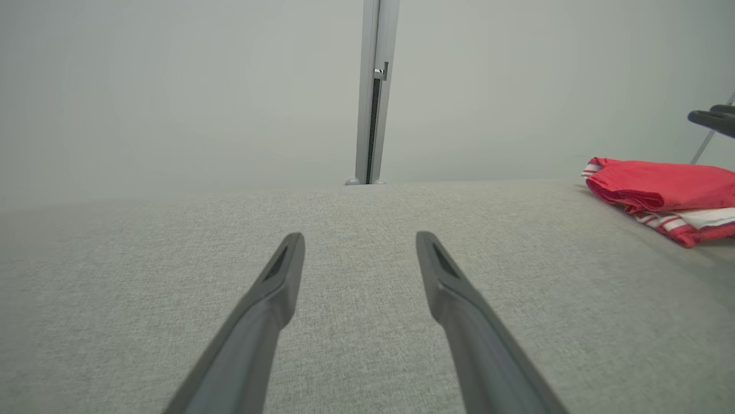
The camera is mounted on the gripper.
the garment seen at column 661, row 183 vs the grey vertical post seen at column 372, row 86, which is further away grey vertical post
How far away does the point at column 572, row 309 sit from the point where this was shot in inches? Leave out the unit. 7.9
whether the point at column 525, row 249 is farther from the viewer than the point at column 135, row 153 no
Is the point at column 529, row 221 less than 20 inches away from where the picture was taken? yes
